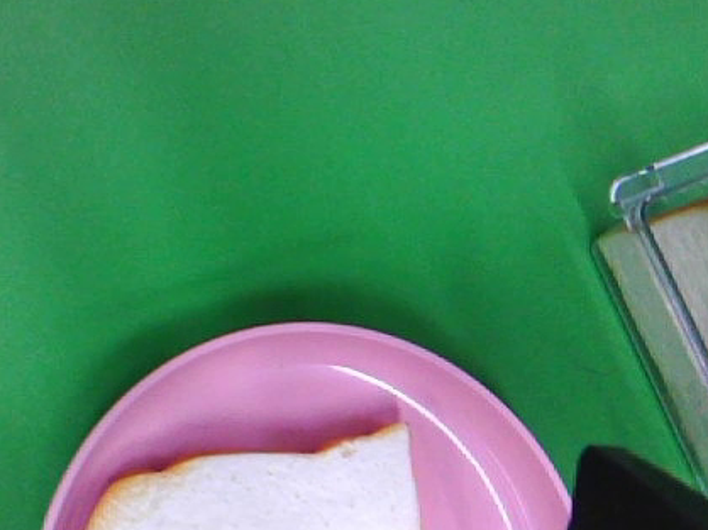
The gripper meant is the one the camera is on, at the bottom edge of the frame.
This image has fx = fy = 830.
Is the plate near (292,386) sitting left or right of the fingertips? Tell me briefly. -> Hmm, right.
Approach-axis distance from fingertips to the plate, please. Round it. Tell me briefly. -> 8 inches forward.
